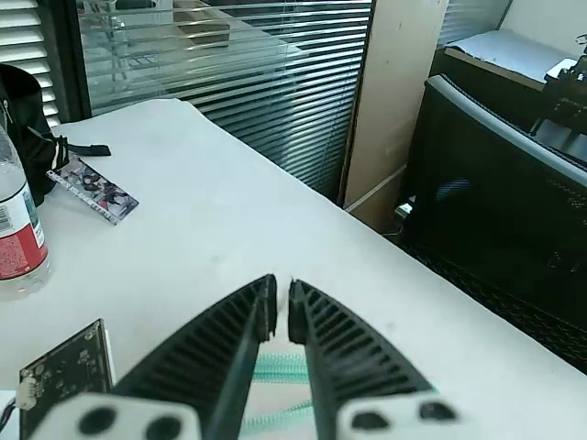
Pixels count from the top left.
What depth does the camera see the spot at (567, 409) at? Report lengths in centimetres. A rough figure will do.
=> 41
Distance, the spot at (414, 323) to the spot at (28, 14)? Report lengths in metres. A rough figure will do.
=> 0.63
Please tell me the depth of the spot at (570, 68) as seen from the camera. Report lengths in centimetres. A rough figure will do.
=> 90
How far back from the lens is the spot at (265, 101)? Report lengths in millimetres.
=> 933
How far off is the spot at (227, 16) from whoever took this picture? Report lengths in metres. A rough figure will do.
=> 0.75
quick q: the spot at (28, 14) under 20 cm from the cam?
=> No
